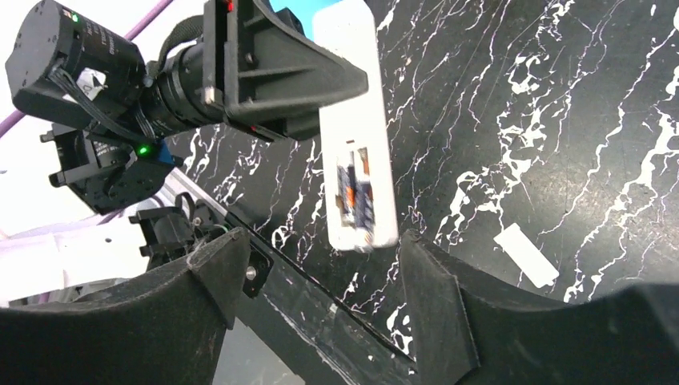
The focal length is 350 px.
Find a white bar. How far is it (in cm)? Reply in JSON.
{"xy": [512, 240], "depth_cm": 34.9}
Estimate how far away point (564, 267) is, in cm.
32.5
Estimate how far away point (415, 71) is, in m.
0.418
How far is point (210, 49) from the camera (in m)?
0.218
